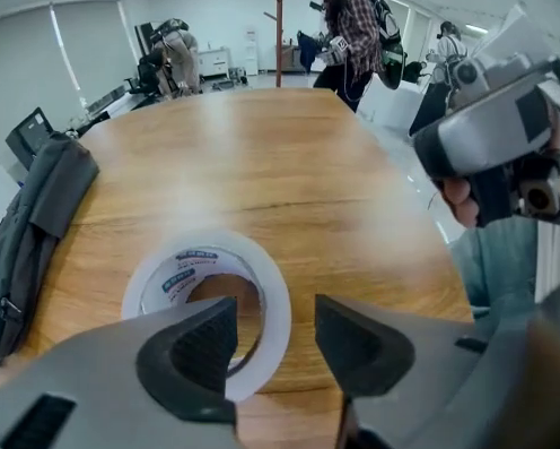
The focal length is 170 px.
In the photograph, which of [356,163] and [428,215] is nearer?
[428,215]

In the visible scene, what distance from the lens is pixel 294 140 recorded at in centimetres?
29.1

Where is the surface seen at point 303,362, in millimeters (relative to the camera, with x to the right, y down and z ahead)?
(21, 121, 127)

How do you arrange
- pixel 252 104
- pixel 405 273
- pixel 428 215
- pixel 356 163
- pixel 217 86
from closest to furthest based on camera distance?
pixel 405 273, pixel 428 215, pixel 356 163, pixel 252 104, pixel 217 86

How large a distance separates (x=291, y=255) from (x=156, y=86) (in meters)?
4.130

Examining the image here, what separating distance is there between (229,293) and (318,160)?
0.757ft

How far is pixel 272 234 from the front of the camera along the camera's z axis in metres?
0.191

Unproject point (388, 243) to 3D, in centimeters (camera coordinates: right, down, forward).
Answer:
(13.0, 2.4, 18.5)

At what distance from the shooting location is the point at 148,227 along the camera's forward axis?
0.626 ft

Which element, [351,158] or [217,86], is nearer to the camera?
[351,158]

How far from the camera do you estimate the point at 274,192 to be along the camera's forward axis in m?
0.223

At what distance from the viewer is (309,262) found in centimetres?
17.5

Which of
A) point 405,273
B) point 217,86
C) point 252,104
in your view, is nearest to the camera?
point 405,273

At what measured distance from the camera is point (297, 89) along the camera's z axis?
0.458 meters

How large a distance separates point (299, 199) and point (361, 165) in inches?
5.25

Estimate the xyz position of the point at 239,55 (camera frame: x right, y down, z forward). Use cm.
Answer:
(-85.1, -363.4, 265.1)

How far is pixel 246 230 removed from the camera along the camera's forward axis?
0.194 metres

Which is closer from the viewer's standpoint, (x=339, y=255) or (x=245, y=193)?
(x=339, y=255)

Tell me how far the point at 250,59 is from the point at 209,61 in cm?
88.4

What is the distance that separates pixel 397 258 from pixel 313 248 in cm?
10.2

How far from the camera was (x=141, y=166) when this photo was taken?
259 millimetres

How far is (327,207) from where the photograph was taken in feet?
0.694

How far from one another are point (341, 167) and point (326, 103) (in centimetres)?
28.8
